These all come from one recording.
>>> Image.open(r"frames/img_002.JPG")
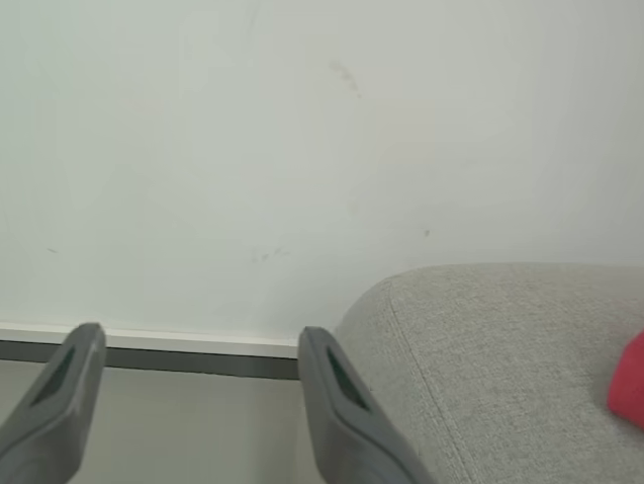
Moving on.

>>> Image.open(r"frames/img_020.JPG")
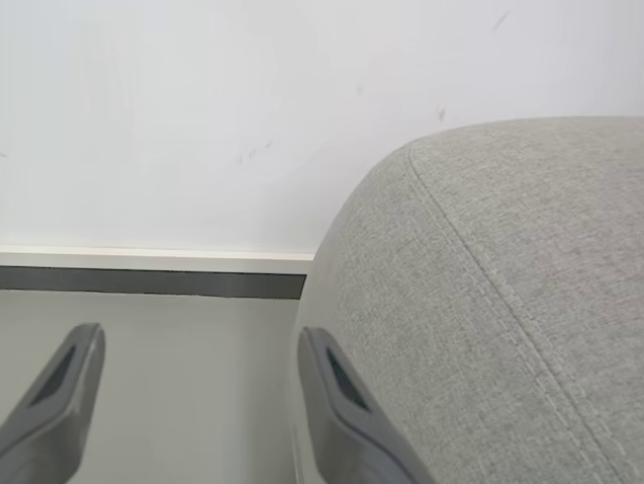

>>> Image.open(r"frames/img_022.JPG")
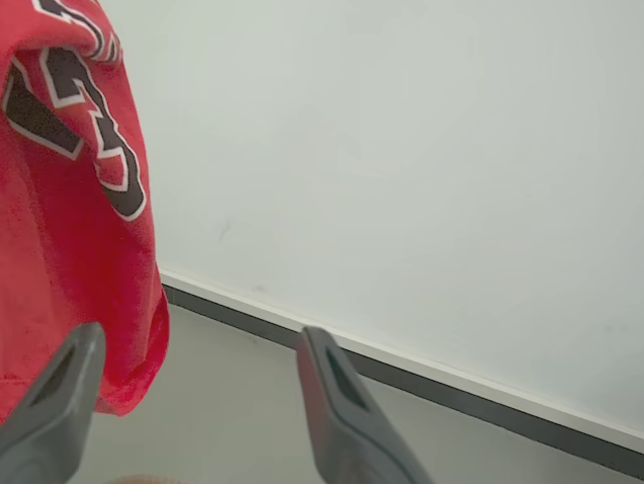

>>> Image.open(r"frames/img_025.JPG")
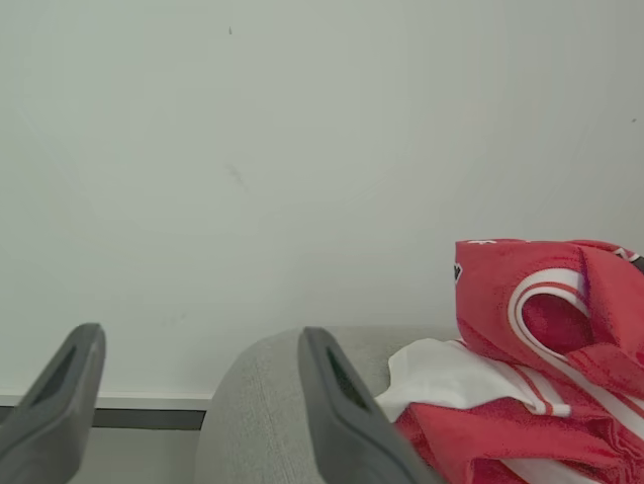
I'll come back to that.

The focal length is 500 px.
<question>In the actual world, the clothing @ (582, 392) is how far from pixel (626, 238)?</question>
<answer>0.651 metres.</answer>
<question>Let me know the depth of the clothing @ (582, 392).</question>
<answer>0.283 metres.</answer>
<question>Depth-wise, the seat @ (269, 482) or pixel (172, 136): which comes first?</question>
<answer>The seat @ (269, 482).</answer>
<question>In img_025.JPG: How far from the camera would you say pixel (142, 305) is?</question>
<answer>0.682 metres.</answer>
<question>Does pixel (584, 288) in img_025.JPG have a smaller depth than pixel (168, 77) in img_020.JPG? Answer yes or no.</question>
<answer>Yes.</answer>
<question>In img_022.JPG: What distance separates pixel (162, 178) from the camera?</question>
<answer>0.879 metres.</answer>
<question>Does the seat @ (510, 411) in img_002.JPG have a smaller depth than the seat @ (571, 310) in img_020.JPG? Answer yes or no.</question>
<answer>No.</answer>
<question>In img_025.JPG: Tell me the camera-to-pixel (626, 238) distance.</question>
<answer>0.848 metres.</answer>
